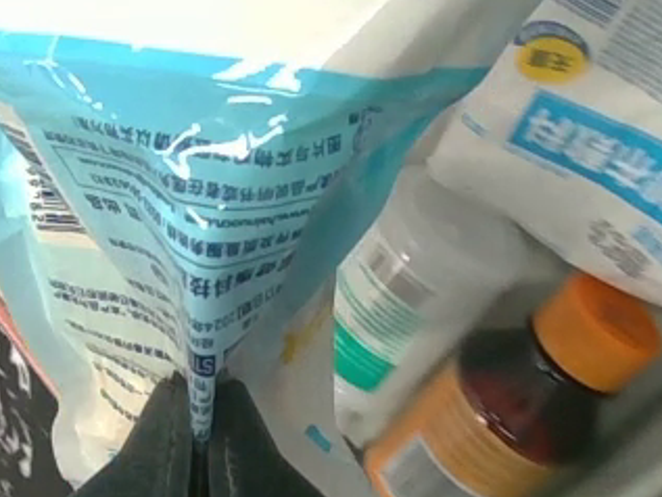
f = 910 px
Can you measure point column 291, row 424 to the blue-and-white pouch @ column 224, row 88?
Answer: approximately 7.1 centimeters
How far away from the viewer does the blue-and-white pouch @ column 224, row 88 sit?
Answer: approximately 9.9 centimeters
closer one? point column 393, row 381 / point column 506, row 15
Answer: point column 506, row 15
